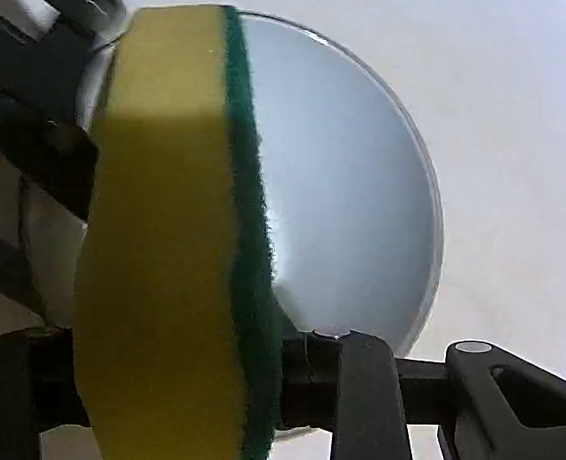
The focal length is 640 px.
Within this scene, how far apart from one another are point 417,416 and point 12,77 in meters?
0.088

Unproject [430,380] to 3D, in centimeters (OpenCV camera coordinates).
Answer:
(2.3, 2.4, 9.8)

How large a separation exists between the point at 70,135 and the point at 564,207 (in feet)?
0.809

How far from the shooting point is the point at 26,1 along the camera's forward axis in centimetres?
20.9

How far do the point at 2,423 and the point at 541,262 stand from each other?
255 mm

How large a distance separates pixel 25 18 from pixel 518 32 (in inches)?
9.23

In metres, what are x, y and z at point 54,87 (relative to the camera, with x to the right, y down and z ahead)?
(-0.041, -0.025, 0.108)

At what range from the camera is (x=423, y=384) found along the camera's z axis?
97 mm

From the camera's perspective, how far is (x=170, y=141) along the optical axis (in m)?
0.097

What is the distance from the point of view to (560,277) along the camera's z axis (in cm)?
27.9

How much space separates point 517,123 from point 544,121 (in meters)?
0.020

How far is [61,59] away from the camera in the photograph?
10.7cm

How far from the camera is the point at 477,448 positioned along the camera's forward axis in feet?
0.249

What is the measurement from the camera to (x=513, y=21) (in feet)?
0.993

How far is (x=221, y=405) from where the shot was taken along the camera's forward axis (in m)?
0.078

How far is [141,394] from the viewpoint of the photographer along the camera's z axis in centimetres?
7.8

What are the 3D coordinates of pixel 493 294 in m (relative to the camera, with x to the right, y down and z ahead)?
(0.090, 0.029, 0.263)

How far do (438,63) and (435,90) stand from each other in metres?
0.014
